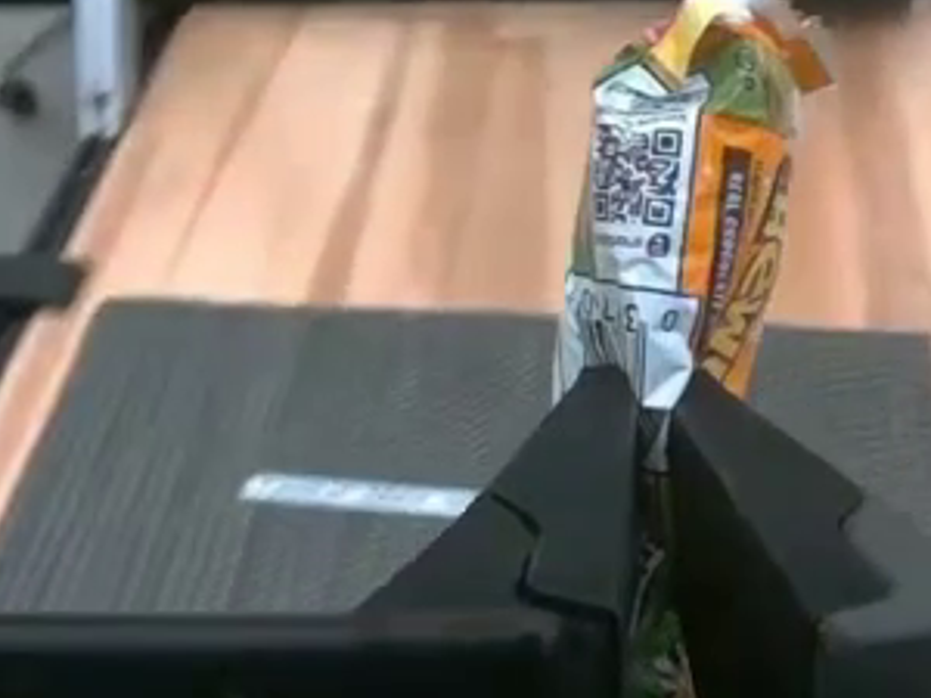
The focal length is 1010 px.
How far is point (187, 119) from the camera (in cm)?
53.6
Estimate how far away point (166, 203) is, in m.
0.497
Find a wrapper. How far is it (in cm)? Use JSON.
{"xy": [681, 224], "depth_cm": 10.8}
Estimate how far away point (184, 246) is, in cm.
47.8
